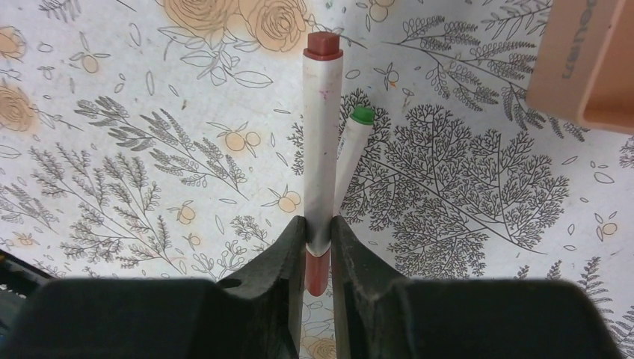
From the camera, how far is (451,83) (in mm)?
160

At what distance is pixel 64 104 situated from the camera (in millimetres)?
188

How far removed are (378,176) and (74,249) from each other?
22.1 centimetres

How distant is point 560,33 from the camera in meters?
0.135

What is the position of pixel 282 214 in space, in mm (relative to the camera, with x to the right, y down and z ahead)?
(-23, 19, 199)

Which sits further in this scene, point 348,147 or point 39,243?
point 39,243

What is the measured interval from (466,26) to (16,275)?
1.147 ft

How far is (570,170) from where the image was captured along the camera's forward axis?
0.554 ft

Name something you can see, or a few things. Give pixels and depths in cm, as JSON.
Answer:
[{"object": "green-capped marker", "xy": [351, 149], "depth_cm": 17.4}, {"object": "red-capped marker", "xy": [323, 134], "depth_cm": 11.3}]

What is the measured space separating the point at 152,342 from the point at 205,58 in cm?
16.6

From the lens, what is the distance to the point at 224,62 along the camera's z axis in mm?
168

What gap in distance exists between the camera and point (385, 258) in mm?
202

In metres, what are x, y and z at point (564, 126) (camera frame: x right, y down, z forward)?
(0.123, -0.028, 0.161)

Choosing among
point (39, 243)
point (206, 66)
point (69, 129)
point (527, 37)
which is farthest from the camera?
point (39, 243)

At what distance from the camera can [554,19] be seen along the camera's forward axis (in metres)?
0.141

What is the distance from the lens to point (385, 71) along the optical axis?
6.34 inches

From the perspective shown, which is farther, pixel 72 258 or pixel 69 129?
pixel 72 258

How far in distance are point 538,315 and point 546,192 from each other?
0.177m
